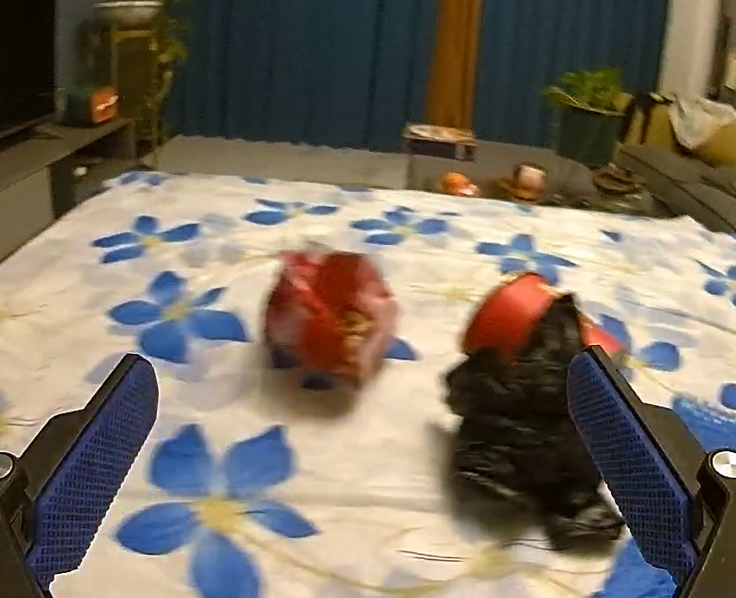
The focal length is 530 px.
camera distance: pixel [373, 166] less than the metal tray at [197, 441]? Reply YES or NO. Not in this picture
Which is more close to camera, pixel [474, 258] or pixel [648, 504]? Pixel [648, 504]
Measure how far the flowered cloth at [232, 529] and pixel [420, 104] are from each other. 313.1 cm
